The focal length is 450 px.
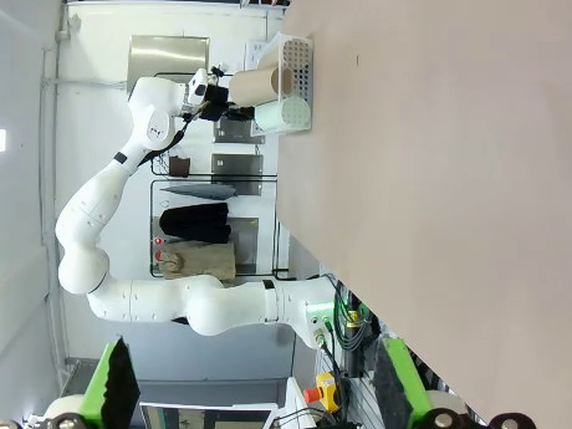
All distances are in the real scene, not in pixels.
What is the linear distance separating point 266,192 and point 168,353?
73.35 inches

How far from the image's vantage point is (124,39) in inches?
152.11

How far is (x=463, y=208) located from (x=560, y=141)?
0.137 meters

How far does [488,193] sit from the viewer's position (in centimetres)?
37.2

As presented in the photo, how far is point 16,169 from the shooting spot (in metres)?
3.030

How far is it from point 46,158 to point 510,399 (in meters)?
4.149

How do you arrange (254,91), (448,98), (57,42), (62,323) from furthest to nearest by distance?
(62,323)
(57,42)
(254,91)
(448,98)

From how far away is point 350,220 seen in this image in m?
0.710

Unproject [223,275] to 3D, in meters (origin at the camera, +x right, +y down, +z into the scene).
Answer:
(-0.591, 0.578, 4.241)

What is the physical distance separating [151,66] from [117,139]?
2.499 ft

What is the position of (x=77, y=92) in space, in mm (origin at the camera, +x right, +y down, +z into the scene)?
(-1939, -1153, 3840)

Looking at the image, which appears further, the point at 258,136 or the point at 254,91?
the point at 258,136

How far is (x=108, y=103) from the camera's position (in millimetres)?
3929

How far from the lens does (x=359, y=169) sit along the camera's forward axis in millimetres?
667

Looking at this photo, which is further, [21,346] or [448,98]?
[21,346]

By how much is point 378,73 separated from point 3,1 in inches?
114.03

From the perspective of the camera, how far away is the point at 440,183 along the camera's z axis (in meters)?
0.448

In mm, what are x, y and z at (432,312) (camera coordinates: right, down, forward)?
(156, 103, 458)

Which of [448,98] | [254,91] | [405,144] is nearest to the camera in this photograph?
[448,98]

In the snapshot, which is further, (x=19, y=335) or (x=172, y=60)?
(x=172, y=60)

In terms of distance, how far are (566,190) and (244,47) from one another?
420.3 cm

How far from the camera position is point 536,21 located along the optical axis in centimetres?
29.2

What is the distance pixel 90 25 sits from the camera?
3757 millimetres
